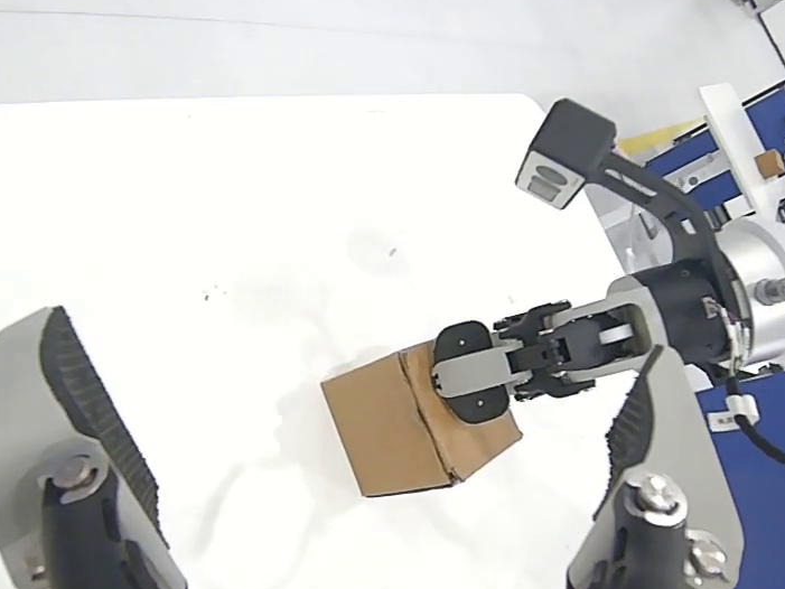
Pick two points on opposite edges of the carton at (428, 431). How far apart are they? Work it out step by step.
Physical span ≈ 8.2 cm
Edges: (397, 350), (450, 486)
Span in pixels = √((450 - 397)² + (486 - 350)²) = 146 px
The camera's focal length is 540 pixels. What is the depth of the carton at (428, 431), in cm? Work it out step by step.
Distance = focal length · physical span / span in pixels = 540 · 8.2 / 146 = 30.3 cm
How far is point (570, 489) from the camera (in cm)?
51.3
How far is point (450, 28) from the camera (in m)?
2.278
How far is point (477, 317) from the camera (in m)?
0.502
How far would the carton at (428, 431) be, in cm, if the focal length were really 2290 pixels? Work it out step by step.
Distance = focal length · physical span / span in pixels = 2290 · 8.2 / 146 = 128.6 cm
